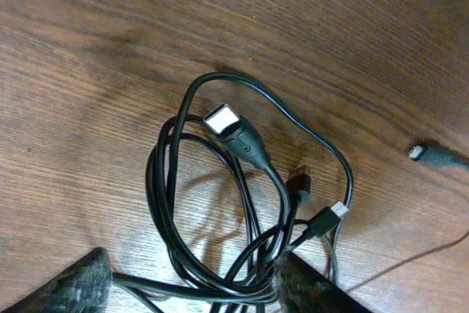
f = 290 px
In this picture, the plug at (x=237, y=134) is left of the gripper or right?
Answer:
right
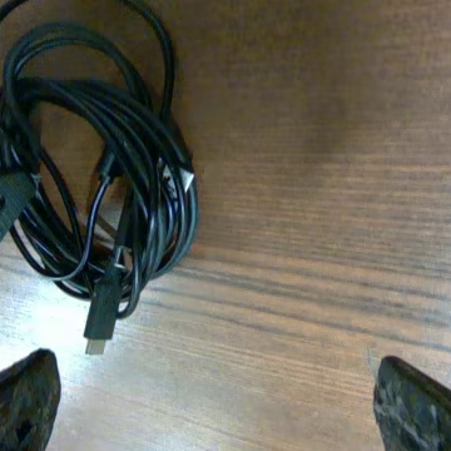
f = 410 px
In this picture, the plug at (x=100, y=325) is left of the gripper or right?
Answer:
left
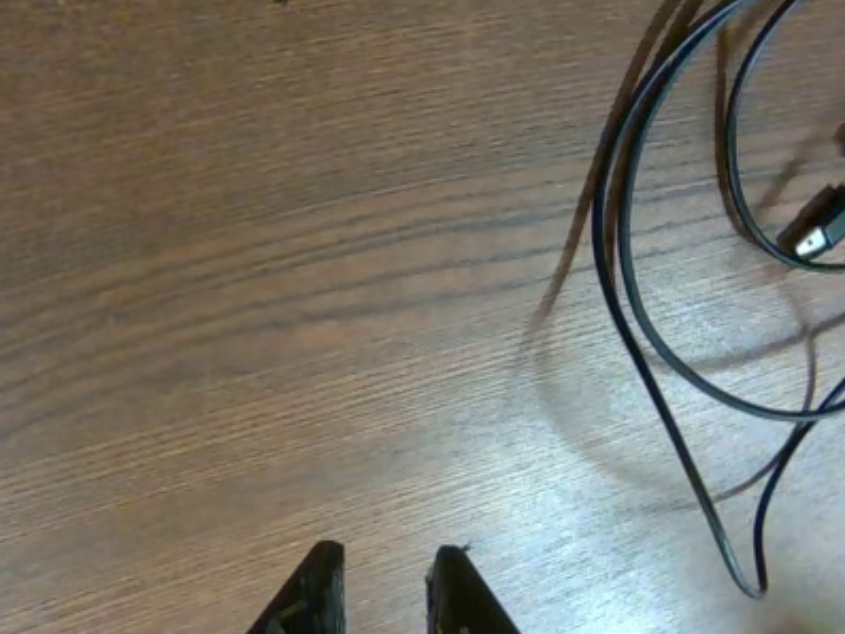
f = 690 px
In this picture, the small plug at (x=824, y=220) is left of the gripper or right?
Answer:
right
